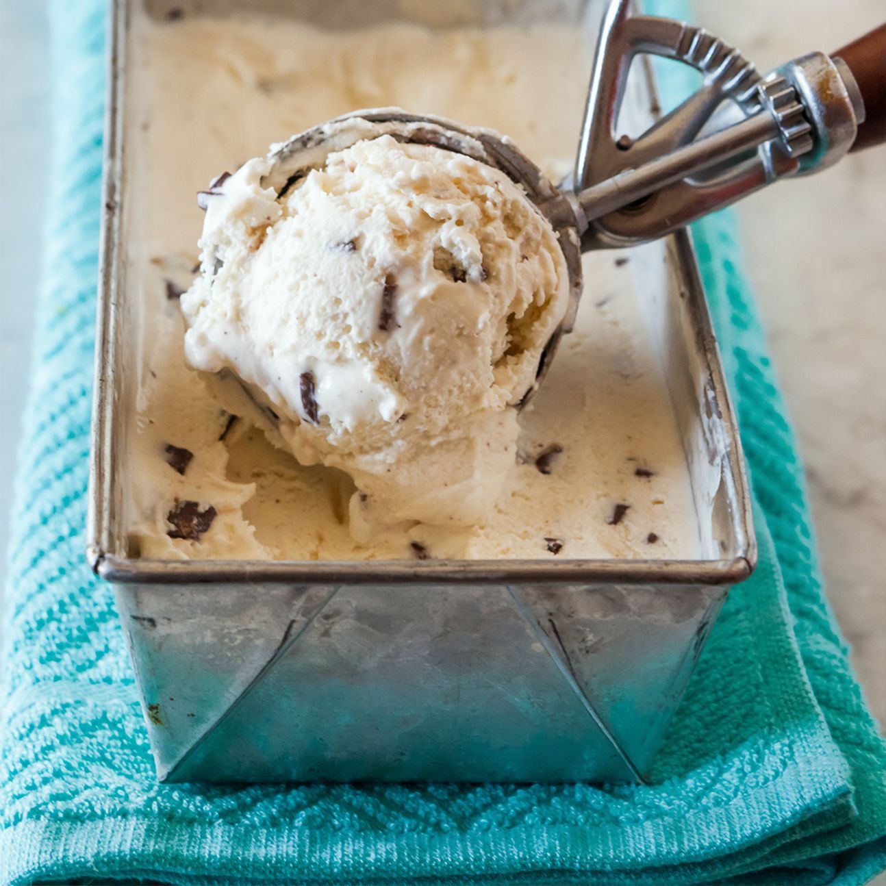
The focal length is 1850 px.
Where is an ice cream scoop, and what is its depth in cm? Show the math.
Position in the image: (379, 311)
Endpoints: (294, 141), (482, 517)
Apparent span = sqrt((482 - 294)**2 + (517 - 141)**2) = 420 px
Actual span ~ 6.5 cm
Distance from the camera = focal length * actual span / apparent span = 1850 * 6.5 / 420 = 28.6 cm
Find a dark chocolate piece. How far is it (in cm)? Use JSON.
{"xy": [388, 306], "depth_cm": 27.8}
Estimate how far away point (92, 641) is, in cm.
30.8
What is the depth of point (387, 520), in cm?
29.0
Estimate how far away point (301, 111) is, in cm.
37.0
